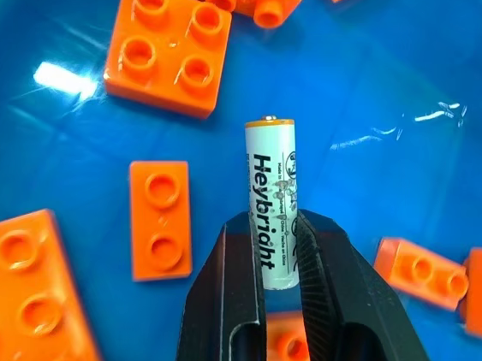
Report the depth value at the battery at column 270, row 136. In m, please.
About 0.093 metres from the camera.

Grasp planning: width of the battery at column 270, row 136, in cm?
My estimate is 1.3 centimetres.

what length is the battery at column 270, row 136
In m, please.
around 0.050 metres

